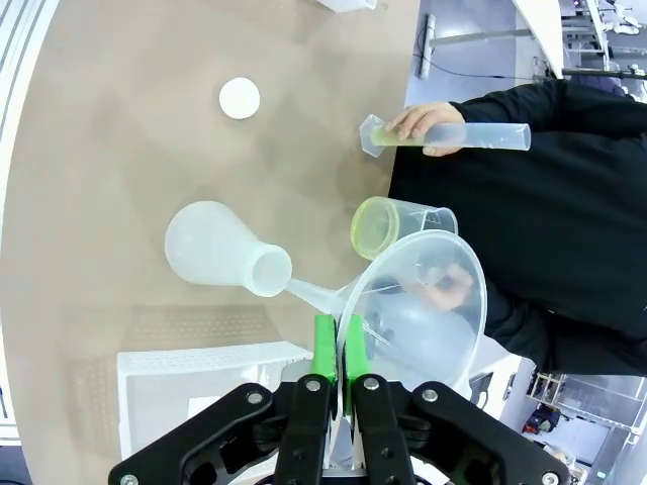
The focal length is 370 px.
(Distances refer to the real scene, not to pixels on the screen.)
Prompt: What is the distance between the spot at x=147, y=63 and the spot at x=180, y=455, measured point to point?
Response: 42.1cm

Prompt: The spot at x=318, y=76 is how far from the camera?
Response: 51.4cm

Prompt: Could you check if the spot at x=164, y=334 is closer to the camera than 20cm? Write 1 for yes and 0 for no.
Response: 0

